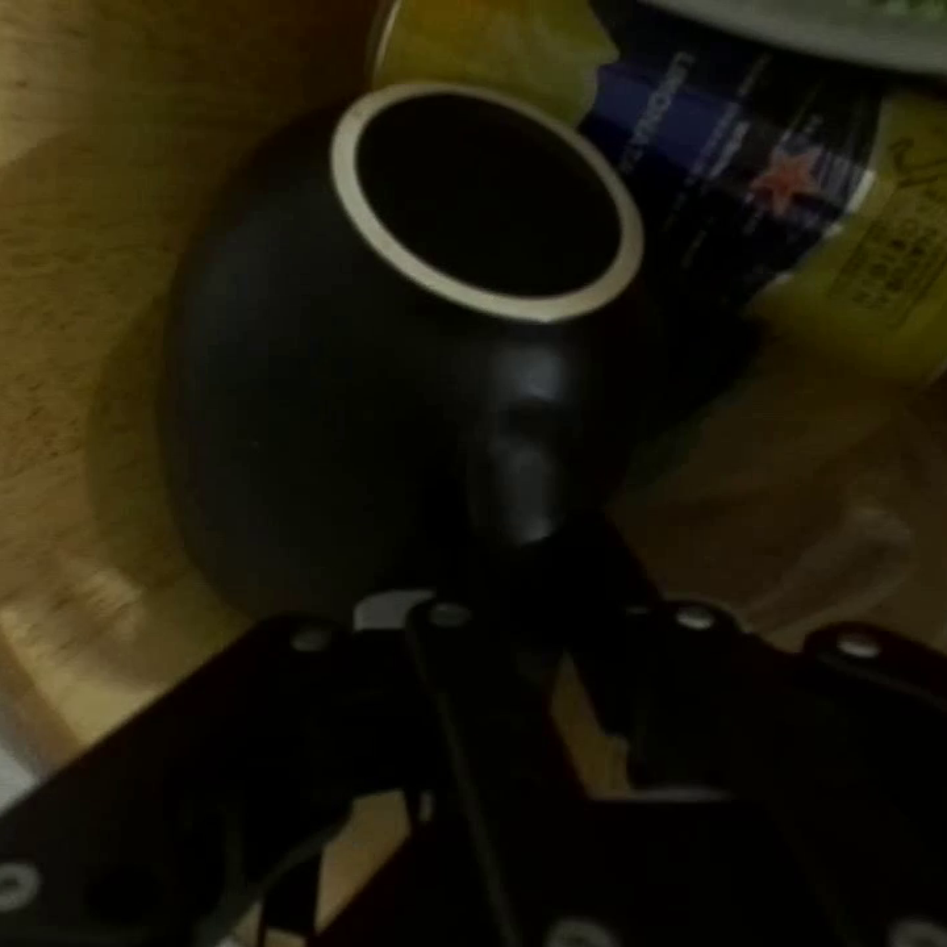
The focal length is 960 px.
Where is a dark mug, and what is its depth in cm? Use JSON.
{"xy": [411, 326], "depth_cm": 16.0}
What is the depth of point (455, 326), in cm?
15.9
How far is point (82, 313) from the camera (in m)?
0.24
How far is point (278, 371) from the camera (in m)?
0.17
